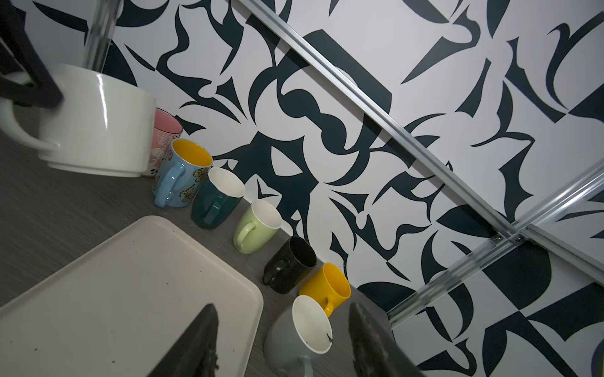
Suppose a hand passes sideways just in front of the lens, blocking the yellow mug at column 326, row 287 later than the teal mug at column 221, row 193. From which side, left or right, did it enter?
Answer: left
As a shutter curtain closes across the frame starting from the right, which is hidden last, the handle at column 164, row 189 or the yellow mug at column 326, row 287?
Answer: the handle
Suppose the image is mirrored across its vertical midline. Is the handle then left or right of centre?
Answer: right
